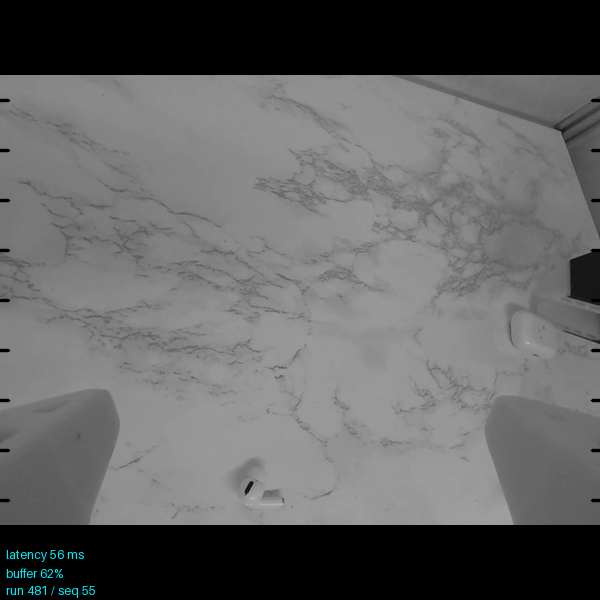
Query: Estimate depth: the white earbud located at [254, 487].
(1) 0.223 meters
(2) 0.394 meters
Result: (1) 0.223 meters
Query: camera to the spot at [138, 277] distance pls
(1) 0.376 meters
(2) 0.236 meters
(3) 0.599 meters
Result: (2) 0.236 meters
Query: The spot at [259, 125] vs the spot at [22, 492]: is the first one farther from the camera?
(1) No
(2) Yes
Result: (2) Yes
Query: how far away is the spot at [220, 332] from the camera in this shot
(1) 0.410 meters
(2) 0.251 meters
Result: (2) 0.251 meters
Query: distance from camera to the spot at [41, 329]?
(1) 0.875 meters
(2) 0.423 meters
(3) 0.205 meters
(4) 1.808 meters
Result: (3) 0.205 meters
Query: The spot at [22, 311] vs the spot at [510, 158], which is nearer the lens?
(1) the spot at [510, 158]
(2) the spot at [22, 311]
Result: (2) the spot at [22, 311]
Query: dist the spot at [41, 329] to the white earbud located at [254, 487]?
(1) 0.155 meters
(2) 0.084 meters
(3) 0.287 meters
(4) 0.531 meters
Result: (1) 0.155 meters
